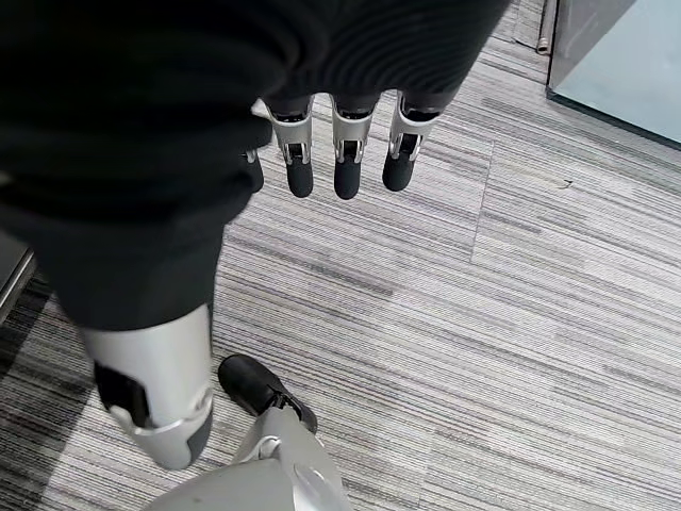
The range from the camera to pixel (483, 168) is sixty-seven centimetres.
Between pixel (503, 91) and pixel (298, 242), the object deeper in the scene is pixel (503, 91).
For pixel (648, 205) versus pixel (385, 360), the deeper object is pixel (648, 205).
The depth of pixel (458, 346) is fifty-seven centimetres.
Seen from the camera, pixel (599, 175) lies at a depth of sixty-nine centimetres.
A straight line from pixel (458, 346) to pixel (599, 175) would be forty-nine centimetres long.
